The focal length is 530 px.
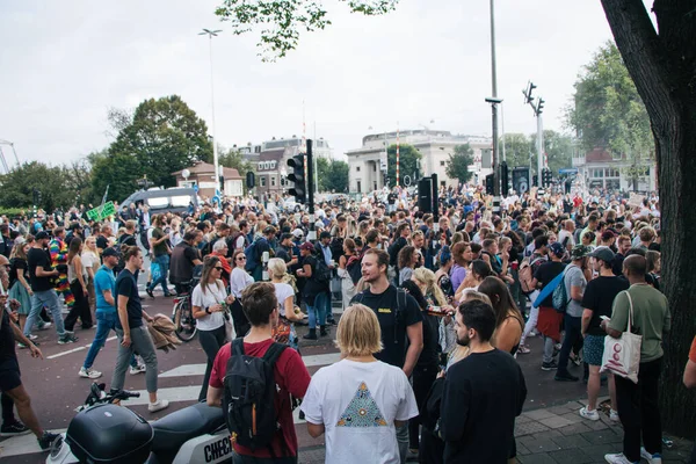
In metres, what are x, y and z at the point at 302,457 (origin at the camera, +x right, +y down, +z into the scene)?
(-0.43, 2.10, 4.95)

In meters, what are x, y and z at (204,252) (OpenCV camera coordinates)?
(-3.34, 0.47, 12.36)

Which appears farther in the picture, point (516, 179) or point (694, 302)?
point (516, 179)

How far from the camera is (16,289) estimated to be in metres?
9.09

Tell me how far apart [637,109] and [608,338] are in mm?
49908

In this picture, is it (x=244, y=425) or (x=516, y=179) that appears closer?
(x=244, y=425)

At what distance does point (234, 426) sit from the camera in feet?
10.1

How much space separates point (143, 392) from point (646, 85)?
6835 mm

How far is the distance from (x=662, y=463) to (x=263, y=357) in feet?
12.5

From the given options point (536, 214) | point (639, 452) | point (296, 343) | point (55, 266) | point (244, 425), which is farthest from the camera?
point (536, 214)

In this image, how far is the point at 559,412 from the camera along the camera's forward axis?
5789 millimetres

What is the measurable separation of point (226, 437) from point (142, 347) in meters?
2.59

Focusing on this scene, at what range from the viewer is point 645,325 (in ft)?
15.1

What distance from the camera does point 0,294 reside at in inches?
212

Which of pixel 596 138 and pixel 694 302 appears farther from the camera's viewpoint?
pixel 596 138

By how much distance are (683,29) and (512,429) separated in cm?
412

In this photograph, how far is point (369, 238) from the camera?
8.91 meters

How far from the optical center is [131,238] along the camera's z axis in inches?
448

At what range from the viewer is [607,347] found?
4652 mm

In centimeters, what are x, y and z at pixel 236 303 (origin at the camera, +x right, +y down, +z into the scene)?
(-136, 86, 643)

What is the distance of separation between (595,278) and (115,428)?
4.62 meters

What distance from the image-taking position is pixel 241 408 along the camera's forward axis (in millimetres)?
3027

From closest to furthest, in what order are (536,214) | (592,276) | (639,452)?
(639,452) < (592,276) < (536,214)
